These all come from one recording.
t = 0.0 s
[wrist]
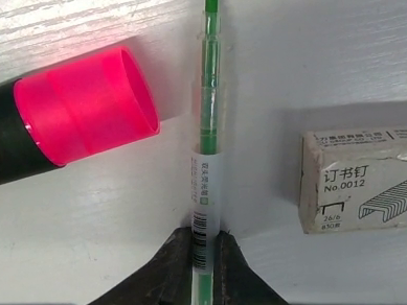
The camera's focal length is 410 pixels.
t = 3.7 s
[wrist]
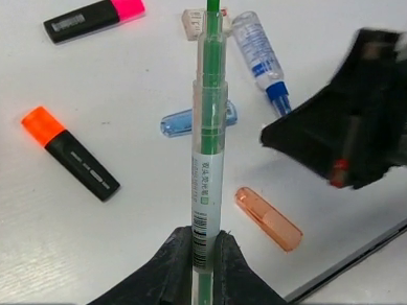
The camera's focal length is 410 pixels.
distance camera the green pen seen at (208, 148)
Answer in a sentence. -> Measured from the camera, the green pen seen at (208, 148) is 12.4 cm away.
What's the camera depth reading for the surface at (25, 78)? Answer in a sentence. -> Along the camera's viewing axis, the surface at (25, 78) is 41.2 cm out.
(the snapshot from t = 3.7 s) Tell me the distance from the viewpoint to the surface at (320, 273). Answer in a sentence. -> As far as I can tell, the surface at (320, 273) is 43.3 cm from the camera.
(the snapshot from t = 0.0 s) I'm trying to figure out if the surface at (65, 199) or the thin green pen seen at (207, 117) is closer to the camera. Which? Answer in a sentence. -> Looking at the surface at (65, 199) and the thin green pen seen at (207, 117), the camera sits closer to the thin green pen seen at (207, 117).
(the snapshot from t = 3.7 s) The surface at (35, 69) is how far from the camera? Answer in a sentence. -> The distance from the camera to the surface at (35, 69) is 41.8 cm.
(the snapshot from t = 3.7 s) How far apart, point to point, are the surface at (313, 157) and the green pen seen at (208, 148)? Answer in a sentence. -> Between the surface at (313, 157) and the green pen seen at (208, 148), the distance is 19.4 cm.
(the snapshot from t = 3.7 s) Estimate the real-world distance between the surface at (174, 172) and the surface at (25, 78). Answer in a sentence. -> The 3D distance between the surface at (174, 172) and the surface at (25, 78) comes to 17.0 cm.
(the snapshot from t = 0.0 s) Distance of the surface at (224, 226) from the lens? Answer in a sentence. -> The camera is separated from the surface at (224, 226) by 14.6 cm.
